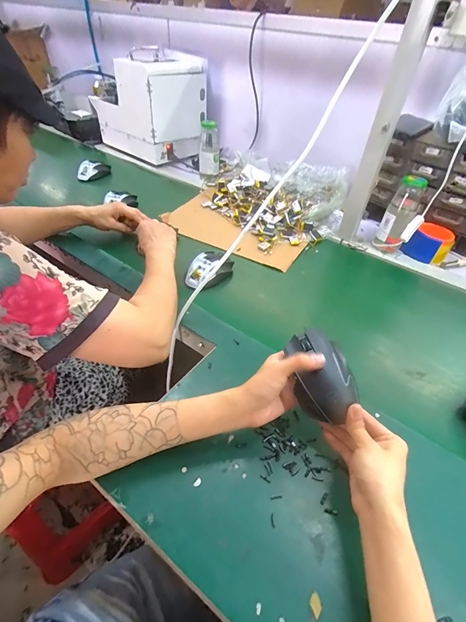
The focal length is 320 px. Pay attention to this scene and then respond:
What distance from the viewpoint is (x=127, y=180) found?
1.022 meters

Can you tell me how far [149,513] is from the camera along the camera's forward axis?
1.162ft

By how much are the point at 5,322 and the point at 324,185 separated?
829 mm

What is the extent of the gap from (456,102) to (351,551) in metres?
0.790

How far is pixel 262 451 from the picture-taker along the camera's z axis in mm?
406

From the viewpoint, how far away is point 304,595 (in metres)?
0.309

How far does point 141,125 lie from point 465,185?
39.19 inches

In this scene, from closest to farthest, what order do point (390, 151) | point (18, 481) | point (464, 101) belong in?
point (18, 481), point (464, 101), point (390, 151)

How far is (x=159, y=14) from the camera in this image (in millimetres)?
1039

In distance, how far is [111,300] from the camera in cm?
43.7

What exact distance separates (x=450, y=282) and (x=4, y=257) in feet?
2.771

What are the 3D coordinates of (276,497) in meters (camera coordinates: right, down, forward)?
(0.051, 0.215, 0.370)

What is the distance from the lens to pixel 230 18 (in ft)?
2.883

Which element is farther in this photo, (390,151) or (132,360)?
(390,151)

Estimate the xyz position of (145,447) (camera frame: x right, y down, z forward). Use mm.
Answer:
(-102, 157, 370)

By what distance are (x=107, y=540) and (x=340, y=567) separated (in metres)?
0.890

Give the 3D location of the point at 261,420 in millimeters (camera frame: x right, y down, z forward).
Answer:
(34, 132, 386)

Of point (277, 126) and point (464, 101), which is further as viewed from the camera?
point (277, 126)

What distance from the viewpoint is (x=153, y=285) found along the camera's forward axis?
51.9cm

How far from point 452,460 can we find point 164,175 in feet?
3.366

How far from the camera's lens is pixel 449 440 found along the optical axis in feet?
1.426

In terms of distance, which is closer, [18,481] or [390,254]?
[18,481]

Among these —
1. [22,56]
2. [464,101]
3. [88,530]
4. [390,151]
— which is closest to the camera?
[464,101]
